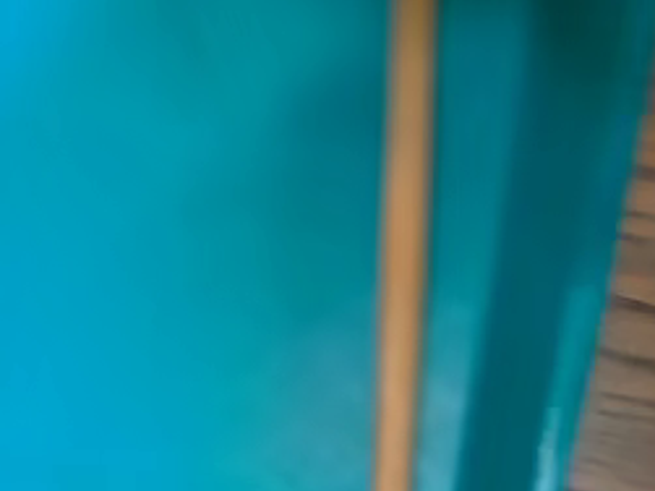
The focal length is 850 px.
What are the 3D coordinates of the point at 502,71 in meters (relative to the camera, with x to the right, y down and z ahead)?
(0.025, -0.025, 0.123)

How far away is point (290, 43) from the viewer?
0.127 metres

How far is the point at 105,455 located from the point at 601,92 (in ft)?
0.372

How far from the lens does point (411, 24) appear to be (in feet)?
0.401

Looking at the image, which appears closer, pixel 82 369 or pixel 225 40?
pixel 225 40

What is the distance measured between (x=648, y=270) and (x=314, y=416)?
0.205ft

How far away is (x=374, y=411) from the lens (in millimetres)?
149

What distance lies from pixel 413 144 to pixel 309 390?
4.9cm

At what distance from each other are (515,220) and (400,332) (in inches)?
1.09

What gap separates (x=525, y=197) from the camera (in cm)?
12.8

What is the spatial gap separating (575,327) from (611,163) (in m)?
0.027

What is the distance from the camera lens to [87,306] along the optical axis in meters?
0.153

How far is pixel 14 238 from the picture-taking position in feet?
0.494

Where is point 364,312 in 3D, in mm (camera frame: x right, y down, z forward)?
(6, 11, 142)

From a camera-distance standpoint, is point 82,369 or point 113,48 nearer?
point 113,48

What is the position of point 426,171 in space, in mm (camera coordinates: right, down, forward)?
(15, -11, 130)

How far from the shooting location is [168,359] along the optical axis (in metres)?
0.154

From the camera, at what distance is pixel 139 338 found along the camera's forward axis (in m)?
0.153

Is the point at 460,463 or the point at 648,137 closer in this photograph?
the point at 648,137

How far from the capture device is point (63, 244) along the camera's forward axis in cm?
14.9

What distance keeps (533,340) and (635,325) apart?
0.058 feet
